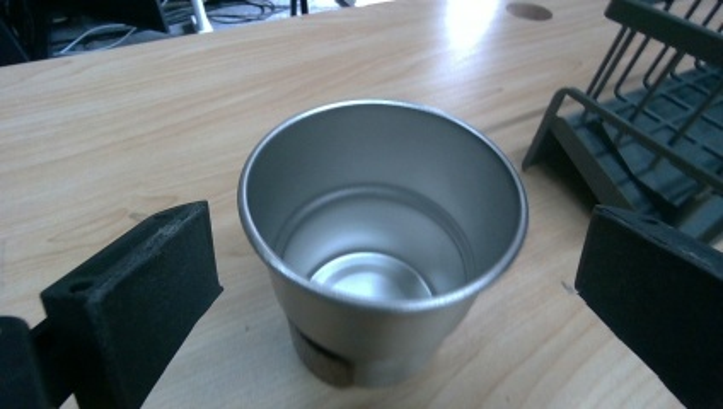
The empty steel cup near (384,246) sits 17.3 cm from the camera.
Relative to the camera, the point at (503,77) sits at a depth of 30.5 cm.
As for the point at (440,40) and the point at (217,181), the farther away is the point at (440,40).
